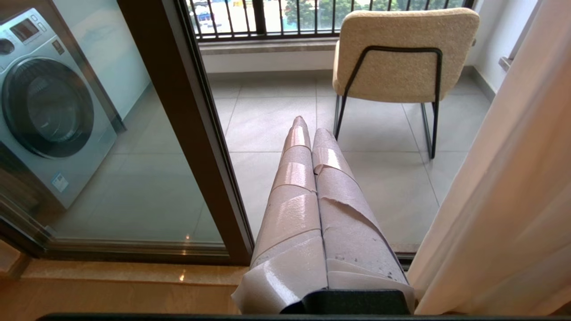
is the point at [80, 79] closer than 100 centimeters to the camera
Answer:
yes
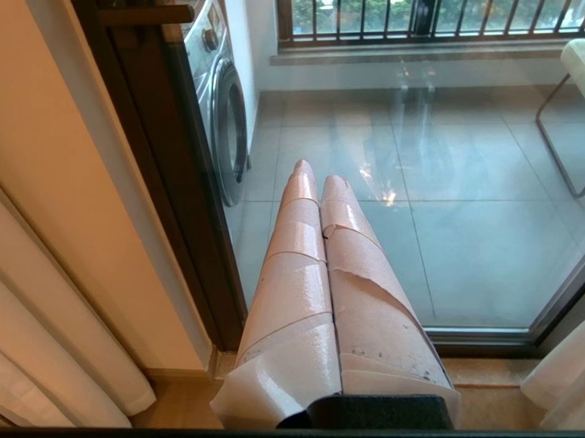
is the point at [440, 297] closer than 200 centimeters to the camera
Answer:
yes
